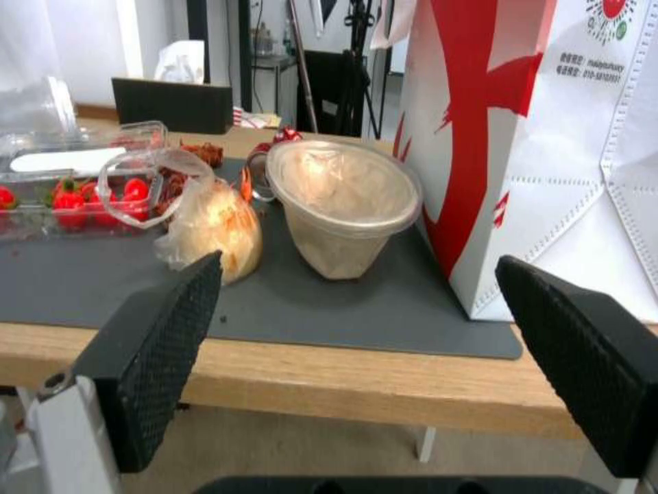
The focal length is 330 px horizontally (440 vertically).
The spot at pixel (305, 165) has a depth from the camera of 40.4 cm.
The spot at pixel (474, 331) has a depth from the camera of 27.2 cm.
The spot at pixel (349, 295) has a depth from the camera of 29.9 cm.
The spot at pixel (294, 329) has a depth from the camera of 25.9 cm.
